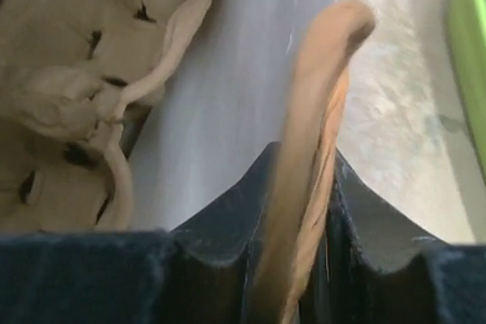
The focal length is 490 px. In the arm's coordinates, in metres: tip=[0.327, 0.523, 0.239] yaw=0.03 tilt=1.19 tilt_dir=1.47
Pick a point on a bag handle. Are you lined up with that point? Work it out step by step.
Bag handle: at (306, 113)
Where the gripper would land if lowered vertically: (213, 203)
Error right in the image ≈ -0.018 m (measured parallel to the ground, though from here the point appears right of the landing spot)
Error up in the image ≈ -0.004 m
Image right, in the arm's axes = (cos(yaw), sin(yaw)) = (cos(0.03), sin(0.03)) = (1.000, 0.030)
Image up, in the arm's axes = (-sin(yaw), cos(yaw)) = (-0.030, 1.000)
Move = error right × image right + error up × image up = -0.018 × (1.000, 0.030) + (-0.004) × (-0.030, 1.000) = (-0.018, -0.005) m
Goal = tip + move = (0.327, 0.523) + (-0.018, -0.005) = (0.309, 0.518) m
Length of the move = √((-0.018)² + (-0.005)²) = 0.019 m
Lined up (within 0.02 m)? 0.019 < 0.02, so yes
